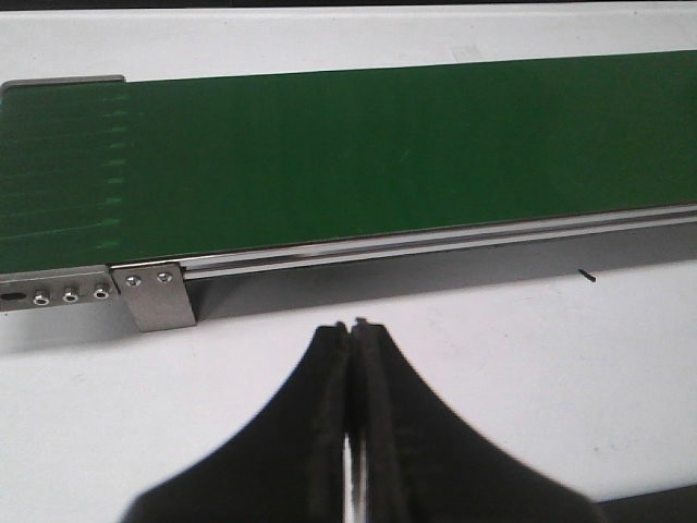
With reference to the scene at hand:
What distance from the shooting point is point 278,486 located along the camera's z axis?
61 millimetres

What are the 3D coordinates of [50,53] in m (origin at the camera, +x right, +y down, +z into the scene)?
(-0.269, -0.165, 0.485)

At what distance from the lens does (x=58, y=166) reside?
319 millimetres

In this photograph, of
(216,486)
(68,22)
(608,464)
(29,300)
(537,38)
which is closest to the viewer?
(216,486)

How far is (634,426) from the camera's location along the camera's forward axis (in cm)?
32.2

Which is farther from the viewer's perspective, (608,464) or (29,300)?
(608,464)

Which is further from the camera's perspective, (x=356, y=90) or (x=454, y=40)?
(x=454, y=40)

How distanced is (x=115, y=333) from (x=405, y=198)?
0.646 ft

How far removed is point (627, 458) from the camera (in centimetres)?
31.0

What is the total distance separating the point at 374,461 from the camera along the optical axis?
73mm

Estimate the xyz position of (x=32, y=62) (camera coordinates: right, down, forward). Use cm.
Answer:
(-28.0, -15.4, 47.5)

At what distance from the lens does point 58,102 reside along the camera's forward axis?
1.148 ft

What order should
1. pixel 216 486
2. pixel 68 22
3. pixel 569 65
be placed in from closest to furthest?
pixel 216 486
pixel 569 65
pixel 68 22

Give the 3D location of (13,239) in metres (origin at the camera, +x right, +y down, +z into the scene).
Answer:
(-0.177, 0.001, 0.284)

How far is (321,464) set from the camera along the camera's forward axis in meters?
0.068

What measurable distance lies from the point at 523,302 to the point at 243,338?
19.0cm

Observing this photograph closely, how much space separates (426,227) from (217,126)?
152 mm

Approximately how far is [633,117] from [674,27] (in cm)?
30.1

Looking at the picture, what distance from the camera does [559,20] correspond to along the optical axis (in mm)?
588

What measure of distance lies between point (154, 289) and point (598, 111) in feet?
1.068

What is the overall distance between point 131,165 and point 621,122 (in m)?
0.333

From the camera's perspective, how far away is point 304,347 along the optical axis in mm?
337

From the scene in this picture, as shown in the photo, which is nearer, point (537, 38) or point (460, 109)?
point (460, 109)
